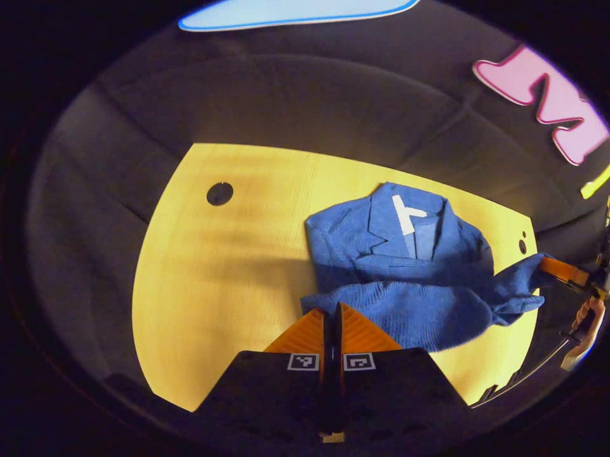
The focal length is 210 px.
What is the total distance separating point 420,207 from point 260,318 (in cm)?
40.2

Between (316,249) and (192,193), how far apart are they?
313 millimetres

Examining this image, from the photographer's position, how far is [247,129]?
350 mm

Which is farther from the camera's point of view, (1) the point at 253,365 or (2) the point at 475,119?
(2) the point at 475,119

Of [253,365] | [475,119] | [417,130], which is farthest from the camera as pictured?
[417,130]

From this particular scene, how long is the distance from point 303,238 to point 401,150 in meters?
0.27

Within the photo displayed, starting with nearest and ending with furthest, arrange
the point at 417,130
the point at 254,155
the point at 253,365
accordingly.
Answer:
the point at 253,365, the point at 417,130, the point at 254,155

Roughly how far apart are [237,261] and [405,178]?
0.41 meters

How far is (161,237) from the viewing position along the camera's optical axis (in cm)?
36.5

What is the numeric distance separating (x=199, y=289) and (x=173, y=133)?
401 mm

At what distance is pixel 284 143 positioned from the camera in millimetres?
397

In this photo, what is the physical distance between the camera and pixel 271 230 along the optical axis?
0.38m

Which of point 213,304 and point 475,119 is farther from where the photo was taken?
point 213,304

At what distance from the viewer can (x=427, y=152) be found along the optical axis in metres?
0.31

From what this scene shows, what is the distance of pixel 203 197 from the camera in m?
0.40

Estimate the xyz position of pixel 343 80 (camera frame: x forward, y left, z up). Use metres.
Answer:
(0.202, -0.043, 0.228)

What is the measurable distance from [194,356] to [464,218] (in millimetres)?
695

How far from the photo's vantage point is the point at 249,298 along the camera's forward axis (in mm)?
320

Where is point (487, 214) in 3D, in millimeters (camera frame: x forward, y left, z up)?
(410, -523, 50)

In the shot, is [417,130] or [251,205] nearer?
[417,130]

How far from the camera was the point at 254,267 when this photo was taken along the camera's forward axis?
0.34 m

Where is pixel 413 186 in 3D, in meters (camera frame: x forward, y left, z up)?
(0.415, -0.249, 0.113)

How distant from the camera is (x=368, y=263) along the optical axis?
33.1 centimetres
